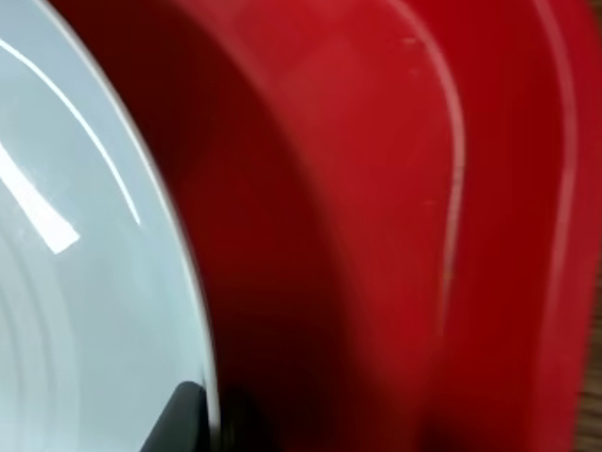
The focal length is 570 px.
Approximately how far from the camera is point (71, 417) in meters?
0.11

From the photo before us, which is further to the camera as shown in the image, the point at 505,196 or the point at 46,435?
the point at 46,435

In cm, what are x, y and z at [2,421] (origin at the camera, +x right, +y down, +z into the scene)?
(-6.1, 4.1, 11.2)

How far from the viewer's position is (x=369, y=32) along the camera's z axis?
9.0 centimetres

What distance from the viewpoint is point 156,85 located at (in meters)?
0.10

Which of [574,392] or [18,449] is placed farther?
[18,449]

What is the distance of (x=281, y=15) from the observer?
92mm

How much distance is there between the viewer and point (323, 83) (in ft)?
0.30

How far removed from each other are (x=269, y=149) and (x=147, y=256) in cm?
2.9

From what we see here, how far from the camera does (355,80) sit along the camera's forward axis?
92mm

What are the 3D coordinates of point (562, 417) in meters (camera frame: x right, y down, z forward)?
(0.033, 0.024, 0.079)

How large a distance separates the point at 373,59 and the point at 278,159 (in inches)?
0.86

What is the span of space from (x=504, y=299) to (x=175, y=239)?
49 mm

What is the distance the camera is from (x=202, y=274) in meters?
0.10

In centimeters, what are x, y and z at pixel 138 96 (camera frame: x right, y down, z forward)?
(-2.9, -2.3, 9.9)

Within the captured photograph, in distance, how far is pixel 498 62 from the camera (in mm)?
82

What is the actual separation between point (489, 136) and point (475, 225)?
1.3cm

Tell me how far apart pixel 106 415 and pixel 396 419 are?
53mm

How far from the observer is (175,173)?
0.328 ft

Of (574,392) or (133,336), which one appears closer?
(574,392)

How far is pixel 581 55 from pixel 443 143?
0.073 feet
